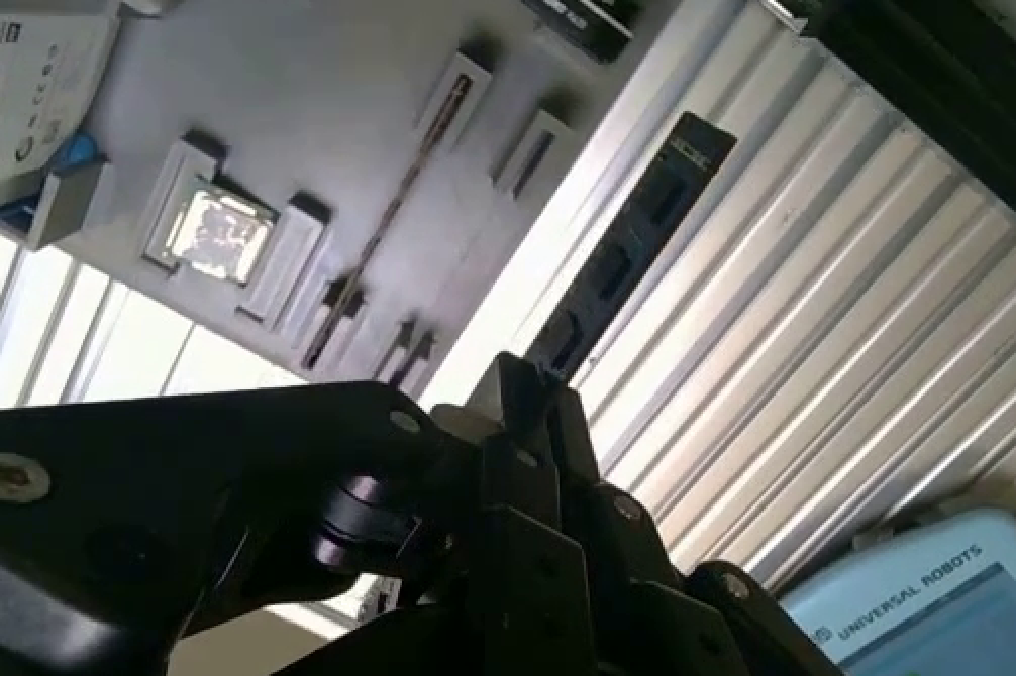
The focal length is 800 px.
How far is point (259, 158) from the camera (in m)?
0.32
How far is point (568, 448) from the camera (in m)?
0.13
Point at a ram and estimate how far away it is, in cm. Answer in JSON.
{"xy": [635, 247], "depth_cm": 14.4}
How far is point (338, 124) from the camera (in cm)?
31.4
